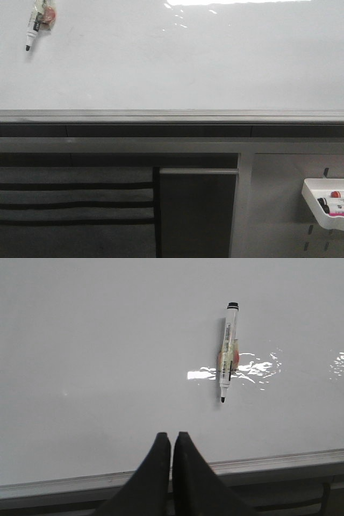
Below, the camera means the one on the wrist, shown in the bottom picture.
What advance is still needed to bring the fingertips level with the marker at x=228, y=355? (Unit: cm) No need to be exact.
about 25 centimeters
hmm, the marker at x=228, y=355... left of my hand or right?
right
